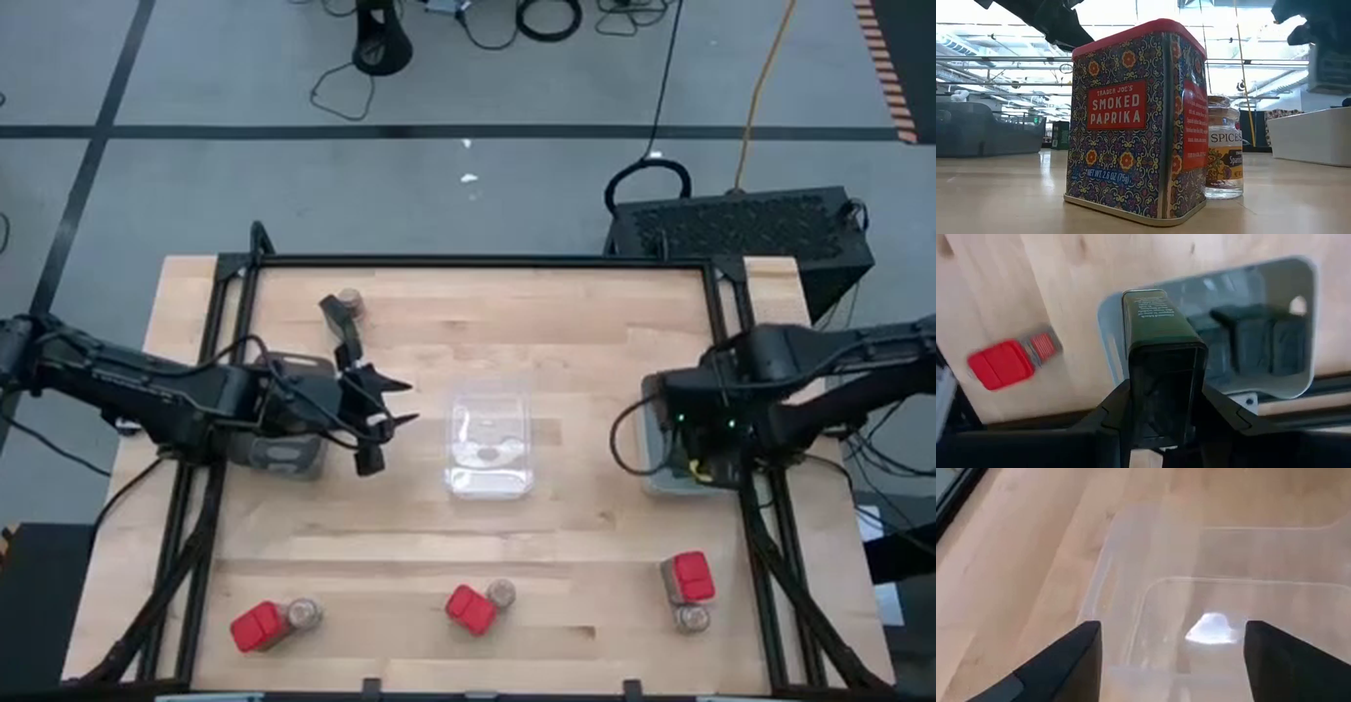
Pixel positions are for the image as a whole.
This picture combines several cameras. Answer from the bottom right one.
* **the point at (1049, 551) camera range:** 420 mm
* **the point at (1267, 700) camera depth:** 93 mm
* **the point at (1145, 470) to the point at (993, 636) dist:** 247 mm
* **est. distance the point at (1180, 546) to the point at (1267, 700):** 302 mm
